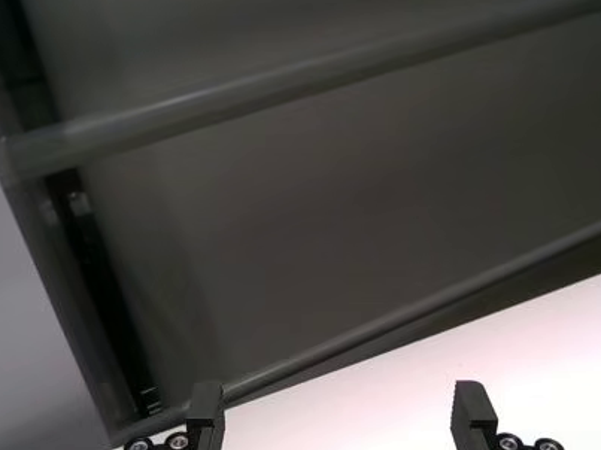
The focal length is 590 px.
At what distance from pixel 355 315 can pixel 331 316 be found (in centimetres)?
4.5

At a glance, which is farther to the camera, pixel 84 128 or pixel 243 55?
pixel 243 55

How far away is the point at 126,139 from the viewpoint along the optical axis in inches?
24.12

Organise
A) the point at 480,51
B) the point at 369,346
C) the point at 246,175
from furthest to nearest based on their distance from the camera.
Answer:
the point at 480,51
the point at 246,175
the point at 369,346

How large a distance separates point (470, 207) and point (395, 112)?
0.762 feet

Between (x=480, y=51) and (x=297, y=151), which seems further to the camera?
(x=480, y=51)

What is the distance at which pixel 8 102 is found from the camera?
0.779 meters

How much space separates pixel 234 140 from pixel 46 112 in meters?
0.271

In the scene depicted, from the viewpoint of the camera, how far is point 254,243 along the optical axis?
3.017ft

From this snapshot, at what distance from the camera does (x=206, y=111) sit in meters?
0.642

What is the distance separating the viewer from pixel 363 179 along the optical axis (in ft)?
3.165

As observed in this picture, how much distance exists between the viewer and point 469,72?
39.50 inches

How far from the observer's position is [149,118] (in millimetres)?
620

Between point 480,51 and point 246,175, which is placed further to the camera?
point 480,51

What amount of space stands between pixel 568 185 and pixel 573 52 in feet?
0.812

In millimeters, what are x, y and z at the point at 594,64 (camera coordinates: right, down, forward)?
(555, -302, 1095)

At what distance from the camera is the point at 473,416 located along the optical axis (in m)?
0.155

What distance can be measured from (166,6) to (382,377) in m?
0.613

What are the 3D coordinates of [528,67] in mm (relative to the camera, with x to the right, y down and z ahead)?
(410, -282, 1045)

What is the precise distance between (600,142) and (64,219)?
0.982m

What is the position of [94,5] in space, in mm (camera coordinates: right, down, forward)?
(-279, -298, 799)

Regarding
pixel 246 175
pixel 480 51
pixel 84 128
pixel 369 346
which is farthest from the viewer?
pixel 480 51

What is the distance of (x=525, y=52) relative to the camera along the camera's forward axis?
1038mm
